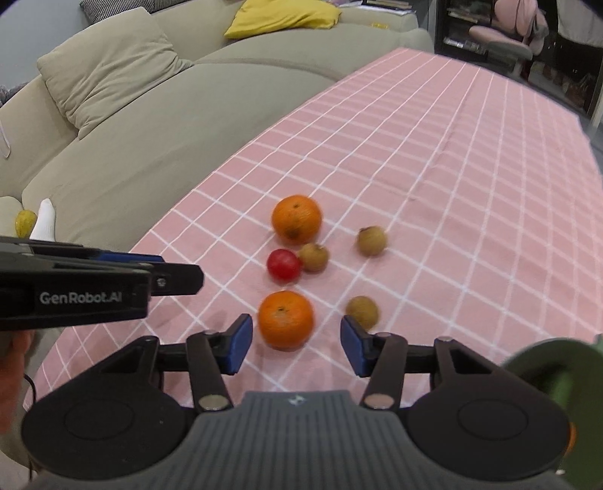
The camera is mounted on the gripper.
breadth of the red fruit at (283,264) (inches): 1
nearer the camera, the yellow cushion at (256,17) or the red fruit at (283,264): red fruit
